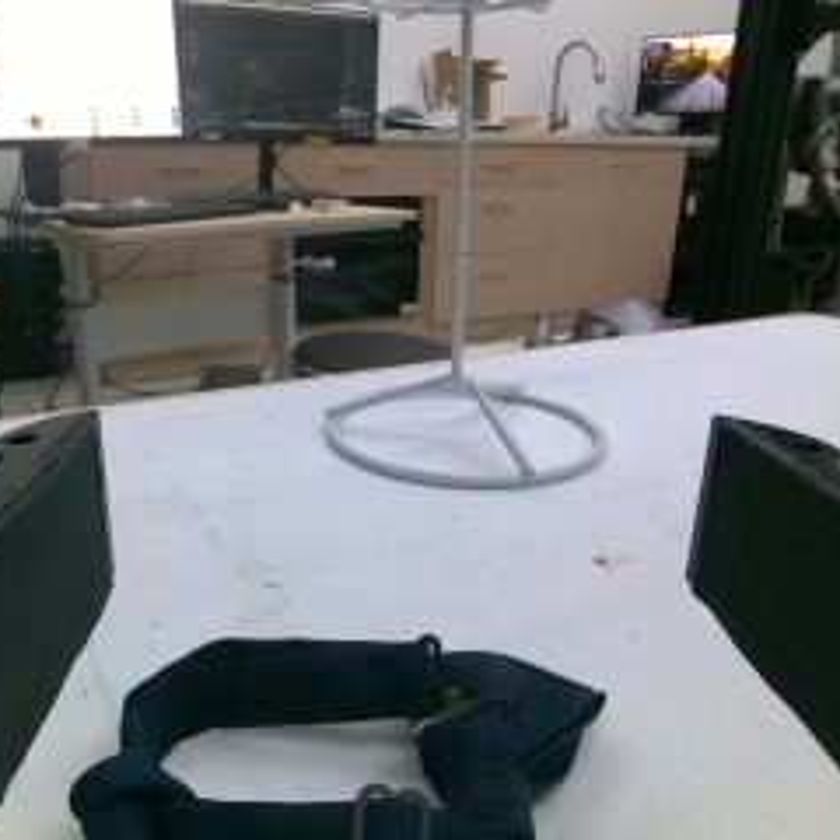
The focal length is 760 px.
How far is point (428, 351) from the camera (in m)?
1.40
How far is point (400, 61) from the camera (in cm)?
307.2
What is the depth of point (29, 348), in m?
2.64
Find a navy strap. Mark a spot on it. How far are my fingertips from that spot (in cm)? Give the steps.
Where the fingertips would meet: at (395, 462), depth ≈ 11.2 cm
Navy strap: at (498, 715), depth ≈ 16.4 cm
Ahead = object depth − fingertip depth = 16.4 − 11.2 = 5.2 cm
Right of the fingertips ≈ 2.8 cm
Down from the fingertips ≈ 5.8 cm
Total distance = √(ahead² + right² + down²) = √(5.2² + 2.8² + 5.8²) = 8.3 cm
